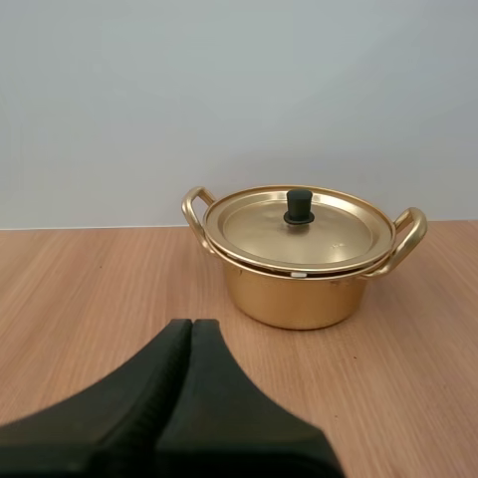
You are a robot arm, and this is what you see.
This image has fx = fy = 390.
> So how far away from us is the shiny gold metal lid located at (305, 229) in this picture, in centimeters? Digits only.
33.5
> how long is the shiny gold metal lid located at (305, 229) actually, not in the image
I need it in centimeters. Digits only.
16.2
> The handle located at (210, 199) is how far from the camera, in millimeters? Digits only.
392
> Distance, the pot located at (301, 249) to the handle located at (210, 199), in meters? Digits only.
0.123
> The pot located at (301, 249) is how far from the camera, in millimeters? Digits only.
309
